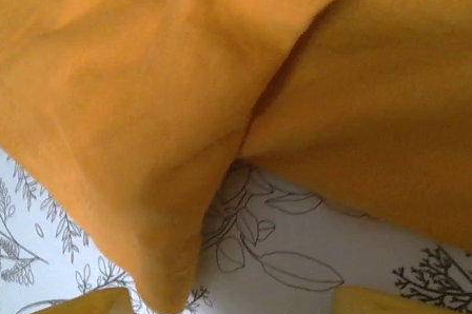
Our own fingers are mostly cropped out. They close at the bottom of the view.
Input: Work out how much the end effector should move sideways and vertically to point at the cloth located at (156,40). I need it in cm. Tell me briefly.
Output: Just 1.7 centimeters to the left and 5.5 centimeters up.
